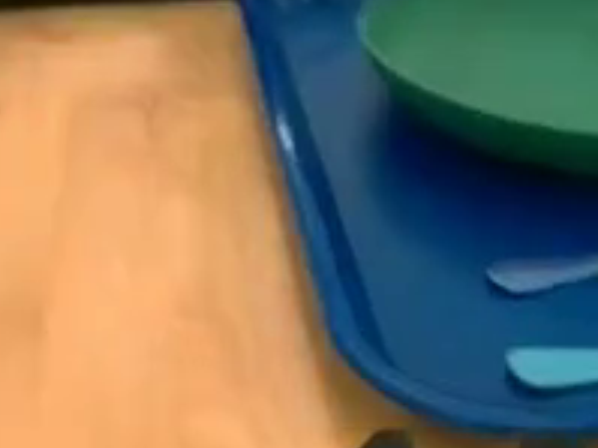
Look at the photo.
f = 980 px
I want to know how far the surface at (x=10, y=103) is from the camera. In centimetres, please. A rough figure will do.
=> 51 centimeters
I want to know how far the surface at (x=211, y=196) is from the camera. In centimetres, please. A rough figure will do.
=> 43 centimeters
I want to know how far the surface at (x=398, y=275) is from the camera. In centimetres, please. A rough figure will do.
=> 37 centimeters
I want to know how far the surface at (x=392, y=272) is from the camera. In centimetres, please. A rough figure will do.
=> 37 centimeters
